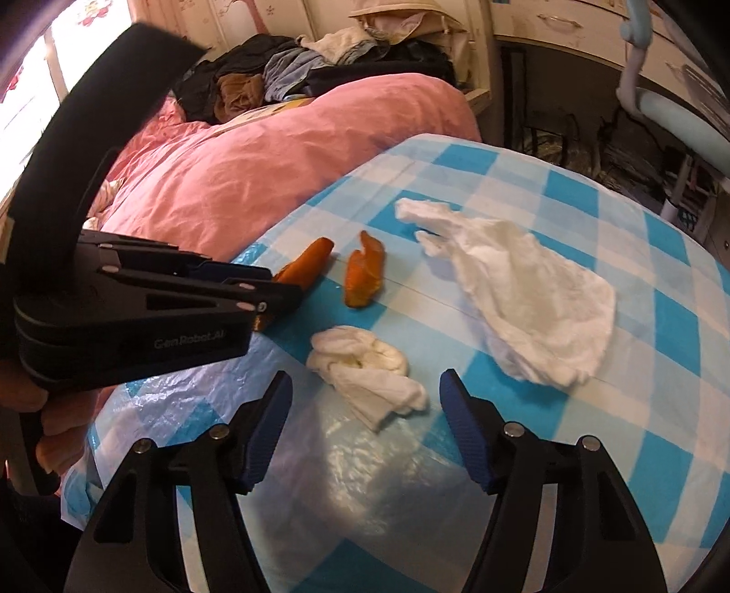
the point at (376, 110) further from lens than the point at (383, 190)
True or false? Answer: true
Between the point at (139, 430) and the point at (407, 470), which is further from where the shot was taken? Use a full sentence. Answer: Between the point at (407, 470) and the point at (139, 430), the greater distance from the camera belongs to the point at (139, 430).
Let me know the depth of the point at (195, 203). Use a full sentence. Answer: By my estimate, the point at (195, 203) is 0.232 m from the camera.
